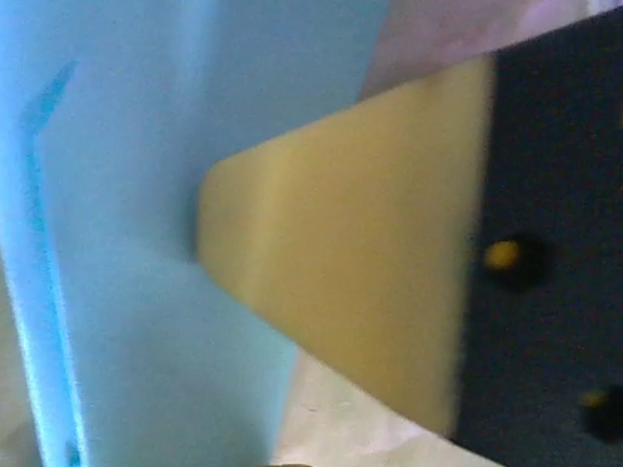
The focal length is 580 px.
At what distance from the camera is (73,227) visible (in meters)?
0.068

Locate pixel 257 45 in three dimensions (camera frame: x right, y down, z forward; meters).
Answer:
(-0.008, -0.026, 0.084)

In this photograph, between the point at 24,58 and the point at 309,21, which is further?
the point at 309,21

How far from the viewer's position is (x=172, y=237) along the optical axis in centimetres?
7.8

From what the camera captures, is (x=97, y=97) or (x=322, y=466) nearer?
(x=97, y=97)

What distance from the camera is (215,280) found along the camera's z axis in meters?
0.076

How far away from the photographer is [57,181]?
66 mm

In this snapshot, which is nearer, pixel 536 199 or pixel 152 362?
pixel 536 199

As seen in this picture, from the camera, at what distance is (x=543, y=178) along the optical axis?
5.2 centimetres

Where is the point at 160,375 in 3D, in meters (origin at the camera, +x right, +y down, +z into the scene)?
(-0.021, 0.020, 0.079)

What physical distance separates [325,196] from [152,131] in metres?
0.026

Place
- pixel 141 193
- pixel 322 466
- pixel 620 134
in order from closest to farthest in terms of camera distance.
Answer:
1. pixel 620 134
2. pixel 141 193
3. pixel 322 466

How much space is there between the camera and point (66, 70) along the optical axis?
65 millimetres

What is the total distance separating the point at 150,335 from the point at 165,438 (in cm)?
1.6

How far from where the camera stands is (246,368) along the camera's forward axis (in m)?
0.091

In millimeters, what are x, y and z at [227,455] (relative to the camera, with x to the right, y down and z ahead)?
(-13, 36, 90)

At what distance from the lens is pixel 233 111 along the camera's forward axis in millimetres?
82

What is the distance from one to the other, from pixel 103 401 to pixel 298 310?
30mm

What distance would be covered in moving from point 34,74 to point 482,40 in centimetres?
9.3

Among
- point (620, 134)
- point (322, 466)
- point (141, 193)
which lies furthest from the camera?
point (322, 466)

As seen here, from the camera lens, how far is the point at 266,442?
96mm

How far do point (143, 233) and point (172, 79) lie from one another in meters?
0.020
